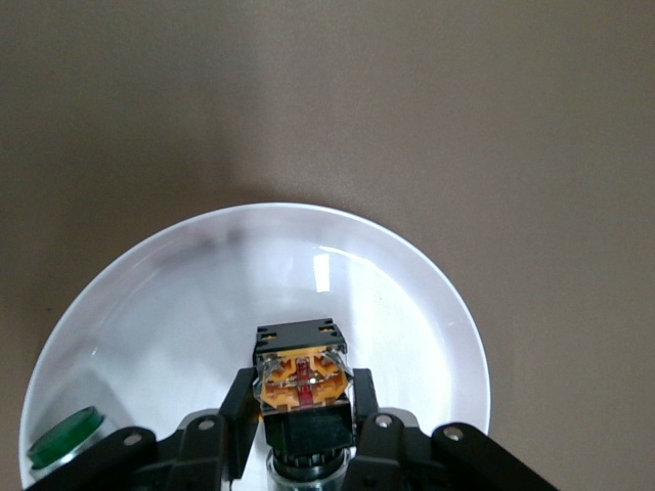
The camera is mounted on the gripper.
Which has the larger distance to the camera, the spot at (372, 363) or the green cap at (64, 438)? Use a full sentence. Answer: Of the spot at (372, 363) and the green cap at (64, 438), the one sitting further away is the spot at (372, 363).
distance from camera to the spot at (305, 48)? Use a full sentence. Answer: From where the picture was taken, the spot at (305, 48) is about 15.8 centimetres away.
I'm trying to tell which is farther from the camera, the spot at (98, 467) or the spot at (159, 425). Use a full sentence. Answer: Of the spot at (98, 467) and the spot at (159, 425), the one with the larger depth is the spot at (159, 425).
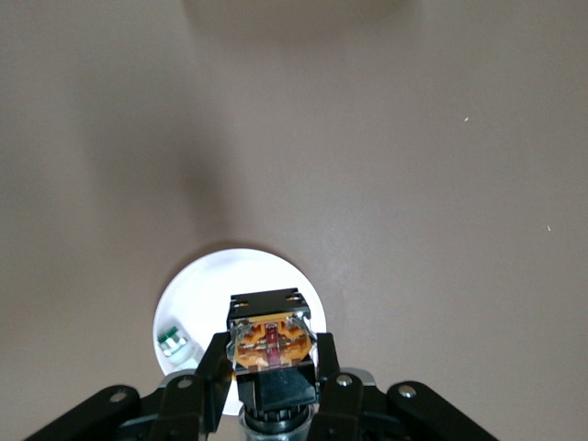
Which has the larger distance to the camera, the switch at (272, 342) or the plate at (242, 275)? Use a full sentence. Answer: Of the switch at (272, 342) and the plate at (242, 275), the one sitting further away is the plate.
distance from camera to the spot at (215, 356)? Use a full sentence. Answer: From where the picture was taken, the spot at (215, 356) is about 13.6 centimetres away.
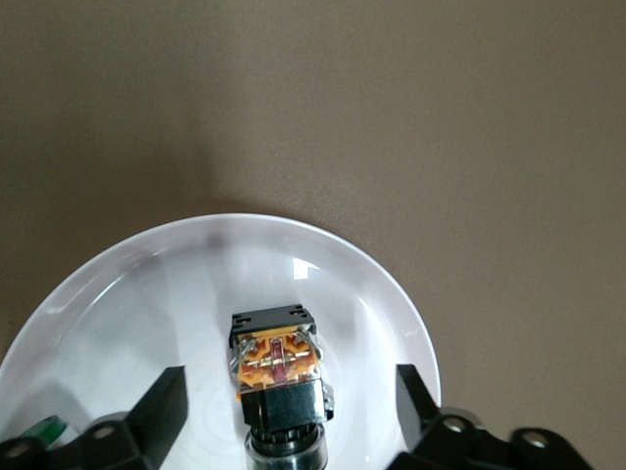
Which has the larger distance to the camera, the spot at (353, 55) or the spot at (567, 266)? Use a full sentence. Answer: Of the spot at (353, 55) and the spot at (567, 266), the one sitting further away is the spot at (567, 266).
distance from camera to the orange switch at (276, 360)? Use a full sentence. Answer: From where the picture was taken, the orange switch at (276, 360) is about 14.7 centimetres away.
